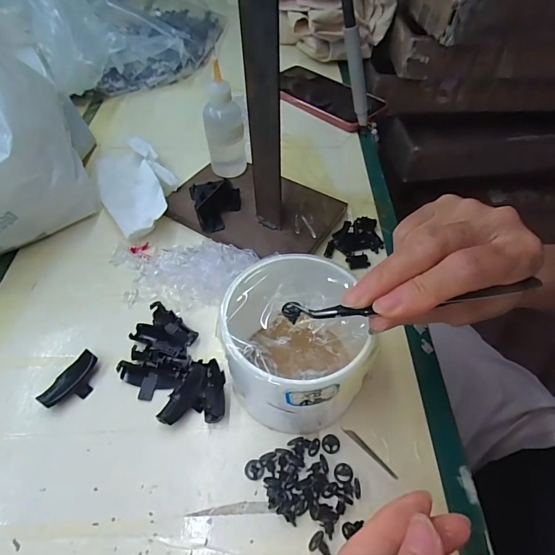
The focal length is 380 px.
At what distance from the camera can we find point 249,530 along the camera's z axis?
0.208 metres

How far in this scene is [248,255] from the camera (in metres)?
0.314

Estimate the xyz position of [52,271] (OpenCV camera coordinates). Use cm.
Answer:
(-18.7, -0.5, 32.1)

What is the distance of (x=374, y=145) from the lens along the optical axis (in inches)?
17.73

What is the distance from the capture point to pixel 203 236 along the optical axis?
34.4 cm

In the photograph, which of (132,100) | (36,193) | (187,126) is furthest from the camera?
(132,100)

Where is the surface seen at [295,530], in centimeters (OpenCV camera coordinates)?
(1.0, 13.6, 20.8)

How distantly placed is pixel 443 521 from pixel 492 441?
26.9 cm

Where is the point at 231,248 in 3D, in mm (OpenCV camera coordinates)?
(-39, -24, 324)

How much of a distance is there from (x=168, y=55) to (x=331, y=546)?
0.564 metres

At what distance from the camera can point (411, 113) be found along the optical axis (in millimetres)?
564

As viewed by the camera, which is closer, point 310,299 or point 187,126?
point 310,299

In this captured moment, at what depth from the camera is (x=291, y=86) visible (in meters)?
0.592

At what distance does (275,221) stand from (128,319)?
0.143 metres

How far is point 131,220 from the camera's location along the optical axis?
33.0 centimetres

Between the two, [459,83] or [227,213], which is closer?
[227,213]

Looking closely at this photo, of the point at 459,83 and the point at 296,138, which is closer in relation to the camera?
the point at 296,138

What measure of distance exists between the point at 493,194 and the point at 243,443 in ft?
1.994

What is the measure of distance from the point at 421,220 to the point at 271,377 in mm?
120

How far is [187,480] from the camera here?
0.729ft

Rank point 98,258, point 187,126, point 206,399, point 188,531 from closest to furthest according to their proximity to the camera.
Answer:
point 188,531
point 206,399
point 98,258
point 187,126

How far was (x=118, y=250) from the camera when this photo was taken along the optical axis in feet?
1.094

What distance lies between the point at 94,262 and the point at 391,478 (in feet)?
0.912
